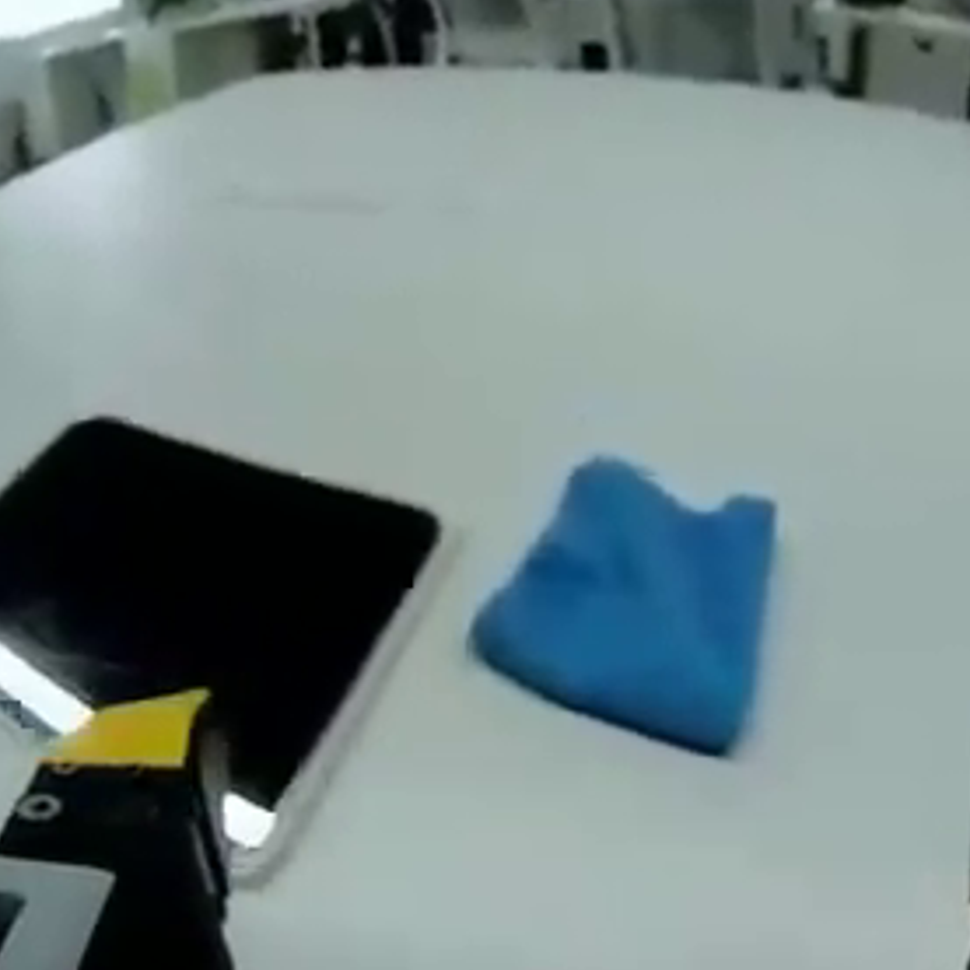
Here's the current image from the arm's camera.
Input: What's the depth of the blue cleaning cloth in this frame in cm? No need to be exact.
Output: The camera depth at the blue cleaning cloth is 23 centimetres.
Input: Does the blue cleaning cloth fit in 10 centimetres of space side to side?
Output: yes
